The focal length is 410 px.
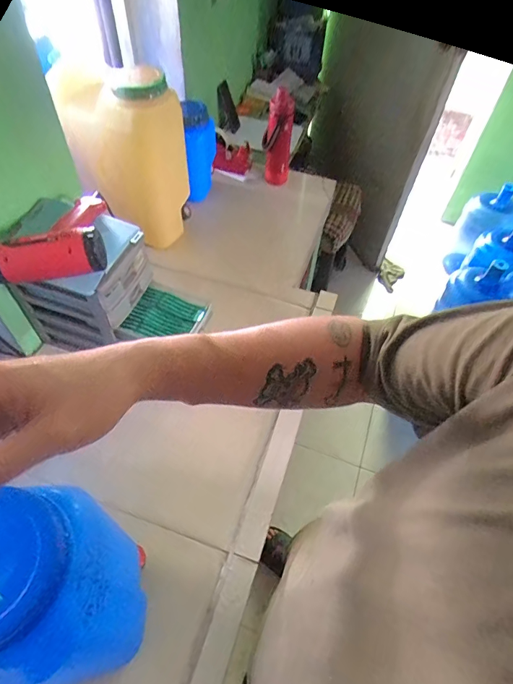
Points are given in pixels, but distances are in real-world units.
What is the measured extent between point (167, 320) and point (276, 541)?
84.7 centimetres

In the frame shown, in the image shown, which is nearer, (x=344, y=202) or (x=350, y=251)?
(x=344, y=202)

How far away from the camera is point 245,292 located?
1.097m

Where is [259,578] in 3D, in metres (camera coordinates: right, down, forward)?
(0.010, 0.753, 1.299)

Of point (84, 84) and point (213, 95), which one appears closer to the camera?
point (84, 84)

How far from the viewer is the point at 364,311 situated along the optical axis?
2.351 meters

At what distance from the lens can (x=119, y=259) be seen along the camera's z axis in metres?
0.726

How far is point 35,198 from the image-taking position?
78.9 centimetres

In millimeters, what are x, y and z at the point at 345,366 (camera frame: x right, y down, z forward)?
(77, 22, 353)

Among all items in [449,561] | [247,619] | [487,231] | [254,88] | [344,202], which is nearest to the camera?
[449,561]

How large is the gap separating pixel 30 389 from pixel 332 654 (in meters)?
0.278

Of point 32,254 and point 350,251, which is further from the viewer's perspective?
point 350,251

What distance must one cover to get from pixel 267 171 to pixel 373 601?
1187 millimetres

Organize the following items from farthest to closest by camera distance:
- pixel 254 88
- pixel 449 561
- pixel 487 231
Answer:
1. pixel 487 231
2. pixel 254 88
3. pixel 449 561

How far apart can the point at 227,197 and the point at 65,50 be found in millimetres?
598

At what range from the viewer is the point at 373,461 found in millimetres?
1432

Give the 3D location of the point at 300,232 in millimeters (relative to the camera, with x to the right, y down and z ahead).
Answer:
(142, -351, 1305)

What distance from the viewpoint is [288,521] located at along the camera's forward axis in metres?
1.335

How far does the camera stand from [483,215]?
2.142m

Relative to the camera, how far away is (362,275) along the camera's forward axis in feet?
6.784

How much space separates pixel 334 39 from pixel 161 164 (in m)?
0.816

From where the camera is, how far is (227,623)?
2.092 ft

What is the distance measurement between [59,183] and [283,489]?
3.662 ft
